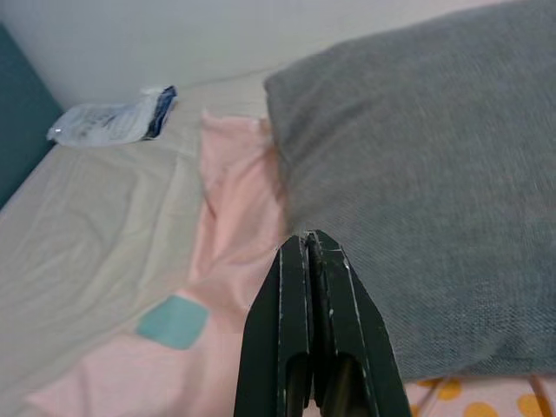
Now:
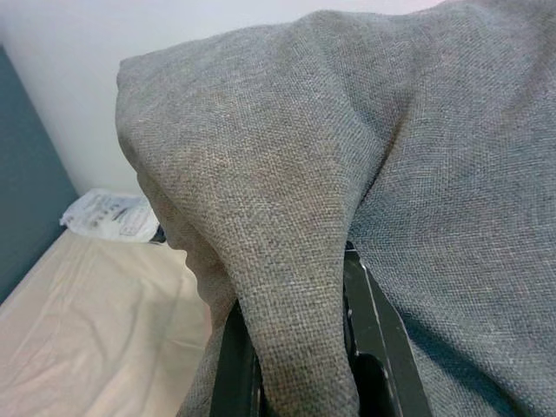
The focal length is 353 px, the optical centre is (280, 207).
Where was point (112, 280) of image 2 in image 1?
[104, 178]
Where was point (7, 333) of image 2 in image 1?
[6, 237]
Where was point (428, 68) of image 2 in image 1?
out of view
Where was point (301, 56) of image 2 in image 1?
out of view
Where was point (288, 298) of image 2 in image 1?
out of view
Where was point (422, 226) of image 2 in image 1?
out of view
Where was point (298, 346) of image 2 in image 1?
out of view
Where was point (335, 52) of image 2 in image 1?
out of view
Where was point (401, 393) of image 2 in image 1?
on the gripper
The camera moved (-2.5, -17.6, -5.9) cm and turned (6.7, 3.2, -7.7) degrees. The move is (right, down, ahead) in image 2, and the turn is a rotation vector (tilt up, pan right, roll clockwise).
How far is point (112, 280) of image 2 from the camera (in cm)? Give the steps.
Same point in image 1: (104, 178)
Lens distortion: small
With the camera's turn undone = (104, 178) rotated by (-6.7, -3.2, 7.7) degrees = (83, 194)
Shift in y = 194 - 280 = -86 px
Pixels from centre = 194 - 207 = -13 px
Depth = (focal length * move down - pixels from centre * move ahead) / shift = (353 * (-17.6) - (-13) * (-5.9)) / (-86) = (-6212.8 - 76.7) / (-86) = -6289.5 / (-86) = 73.1 cm
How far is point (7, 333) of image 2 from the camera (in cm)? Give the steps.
Same point in image 1: (6, 237)
Lens distortion: small
With the camera's turn undone = (6, 237) rotated by (-6.7, -3.2, 7.7) degrees = (-35, 241)
Shift in y = 241 - 333 = -92 px
Pixels from centre = 241 - 207 = 34 px
Depth = (focal length * move down - pixels from centre * move ahead) / shift = (353 * (-17.6) - 34 * (-5.9)) / (-92) = (-6212.8 - (-200.6)) / (-92) = -6012.2 / (-92) = 65.3 cm
